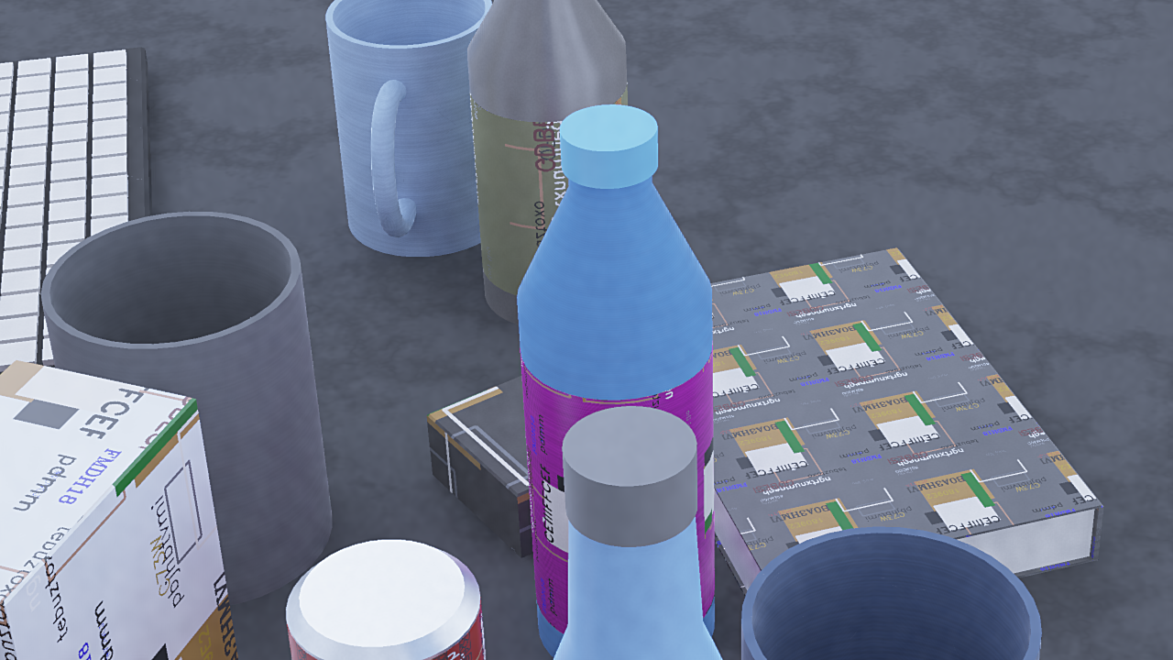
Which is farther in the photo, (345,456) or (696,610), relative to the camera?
(345,456)

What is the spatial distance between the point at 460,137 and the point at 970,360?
0.249 m

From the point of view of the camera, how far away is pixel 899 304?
924 millimetres

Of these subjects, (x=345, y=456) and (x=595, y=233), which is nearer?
(x=595, y=233)

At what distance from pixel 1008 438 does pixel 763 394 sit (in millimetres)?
95

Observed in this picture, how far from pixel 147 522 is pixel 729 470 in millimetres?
265

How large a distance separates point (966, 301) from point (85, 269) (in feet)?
1.232

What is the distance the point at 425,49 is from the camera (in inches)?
37.89

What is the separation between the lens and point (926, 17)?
3.939 feet

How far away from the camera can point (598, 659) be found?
52.3cm

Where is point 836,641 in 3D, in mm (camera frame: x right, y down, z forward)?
(78, 97, 705)

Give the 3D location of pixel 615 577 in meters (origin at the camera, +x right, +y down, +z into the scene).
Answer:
(0.006, 0.056, 0.509)

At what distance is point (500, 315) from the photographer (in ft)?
3.196

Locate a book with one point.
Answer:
(876,424)

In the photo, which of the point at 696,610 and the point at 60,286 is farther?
the point at 60,286

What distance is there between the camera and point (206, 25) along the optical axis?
122.6 cm

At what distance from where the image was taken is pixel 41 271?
0.993m

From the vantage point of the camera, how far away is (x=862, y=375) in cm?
88.3
